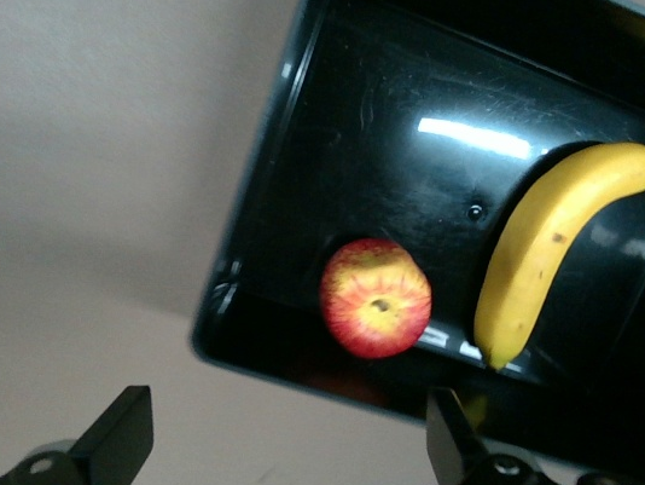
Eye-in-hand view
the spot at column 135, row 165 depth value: 0.316 meters
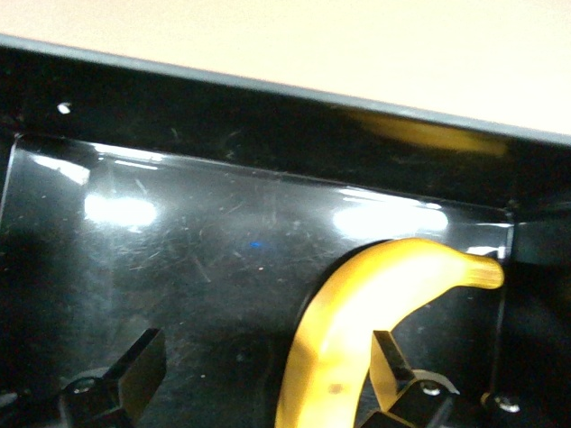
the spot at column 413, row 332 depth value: 0.206 meters
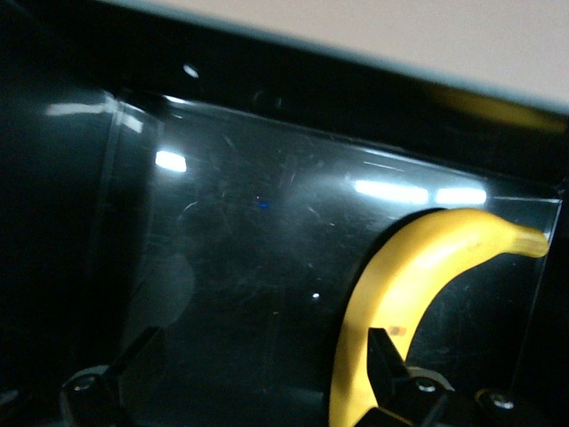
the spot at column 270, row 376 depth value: 0.227 meters
